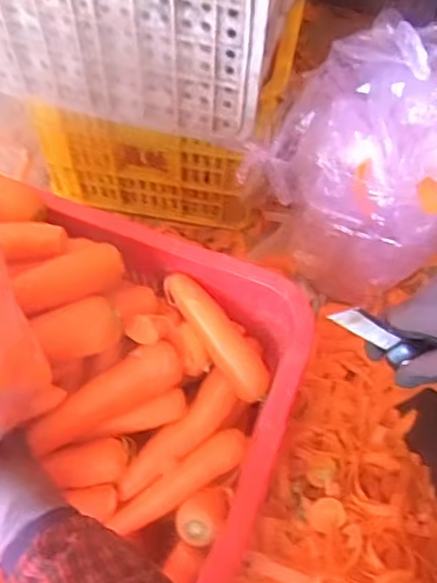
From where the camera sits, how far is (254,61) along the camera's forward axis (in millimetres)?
591

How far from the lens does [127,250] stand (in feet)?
2.178

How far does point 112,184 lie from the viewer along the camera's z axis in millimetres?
960

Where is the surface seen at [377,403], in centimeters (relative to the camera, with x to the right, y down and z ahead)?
(21.1, 15.1, 79.5)

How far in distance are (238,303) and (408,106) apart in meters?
0.325

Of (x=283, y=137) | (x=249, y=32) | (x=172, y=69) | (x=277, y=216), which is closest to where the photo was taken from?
(x=249, y=32)

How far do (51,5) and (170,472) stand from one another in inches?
19.14

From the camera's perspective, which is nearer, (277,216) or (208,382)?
(208,382)

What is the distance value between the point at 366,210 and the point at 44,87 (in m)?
0.402

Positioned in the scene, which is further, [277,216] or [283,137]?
[277,216]

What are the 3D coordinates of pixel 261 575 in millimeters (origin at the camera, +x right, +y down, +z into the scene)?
(50, 333, 687)

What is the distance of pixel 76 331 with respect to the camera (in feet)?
1.928

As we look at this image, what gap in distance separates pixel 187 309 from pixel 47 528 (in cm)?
29.3

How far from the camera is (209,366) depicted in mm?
672

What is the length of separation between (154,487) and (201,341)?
166 millimetres

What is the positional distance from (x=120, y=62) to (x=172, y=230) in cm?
38.2

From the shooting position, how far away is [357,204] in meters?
0.741

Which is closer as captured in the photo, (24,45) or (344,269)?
(24,45)

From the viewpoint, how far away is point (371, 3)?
1225 mm

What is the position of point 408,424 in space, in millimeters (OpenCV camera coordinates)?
(252, 178, 794)

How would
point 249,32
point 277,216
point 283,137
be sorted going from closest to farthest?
1. point 249,32
2. point 283,137
3. point 277,216

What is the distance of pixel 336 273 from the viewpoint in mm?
872

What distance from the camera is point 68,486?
1.988ft
